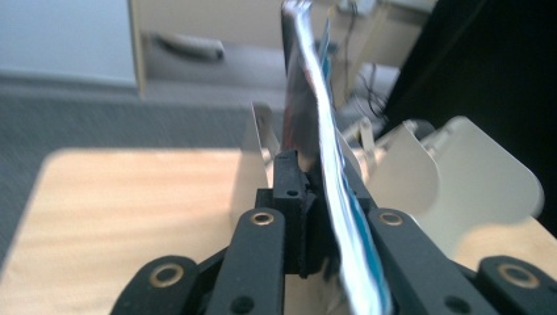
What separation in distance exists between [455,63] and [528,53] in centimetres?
27.0

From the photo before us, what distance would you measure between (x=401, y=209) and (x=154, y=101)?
141.7 centimetres

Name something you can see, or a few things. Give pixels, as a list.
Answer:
- magazine (309,92)

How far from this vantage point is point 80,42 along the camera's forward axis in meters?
1.25

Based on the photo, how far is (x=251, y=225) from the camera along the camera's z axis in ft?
0.23

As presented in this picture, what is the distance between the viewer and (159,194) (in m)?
0.37

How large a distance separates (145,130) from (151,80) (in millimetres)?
429

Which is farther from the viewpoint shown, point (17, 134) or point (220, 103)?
point (220, 103)

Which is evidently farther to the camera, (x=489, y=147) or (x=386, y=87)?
(x=386, y=87)

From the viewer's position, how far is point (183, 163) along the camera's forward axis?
41.7cm

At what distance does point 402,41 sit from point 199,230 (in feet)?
5.63

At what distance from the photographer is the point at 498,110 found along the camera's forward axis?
52.73 inches

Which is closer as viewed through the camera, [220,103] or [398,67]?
[220,103]

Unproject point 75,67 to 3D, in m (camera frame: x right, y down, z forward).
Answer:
(-0.946, -0.418, 1.318)

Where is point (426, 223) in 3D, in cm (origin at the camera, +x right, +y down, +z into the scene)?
(22.8, 10.3, 43.5)

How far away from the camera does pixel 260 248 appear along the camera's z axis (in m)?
0.06

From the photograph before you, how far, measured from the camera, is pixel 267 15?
4.466 ft

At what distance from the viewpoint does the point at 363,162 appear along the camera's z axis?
0.40 metres
